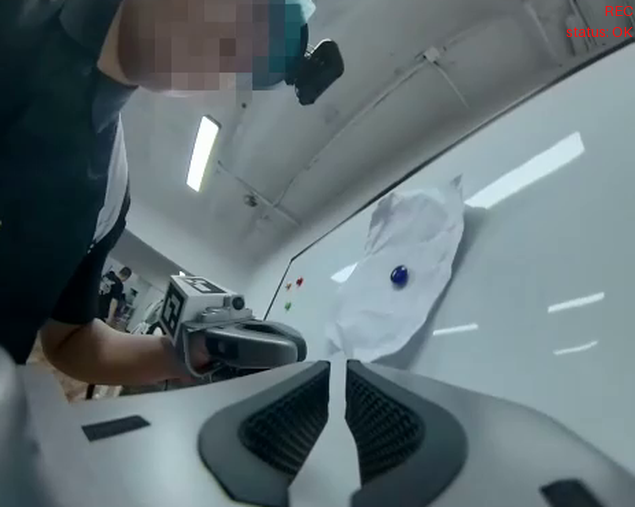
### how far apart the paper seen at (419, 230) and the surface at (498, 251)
About 0.13m.

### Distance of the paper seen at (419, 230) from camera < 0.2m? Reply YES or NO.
NO.

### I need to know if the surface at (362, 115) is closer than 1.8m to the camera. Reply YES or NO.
YES.

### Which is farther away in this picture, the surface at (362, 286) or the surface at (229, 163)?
The surface at (229, 163).

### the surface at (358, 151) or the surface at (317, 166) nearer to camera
The surface at (358, 151).

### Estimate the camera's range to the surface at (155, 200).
About 3.35m.

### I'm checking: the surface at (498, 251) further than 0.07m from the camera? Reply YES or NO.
YES.

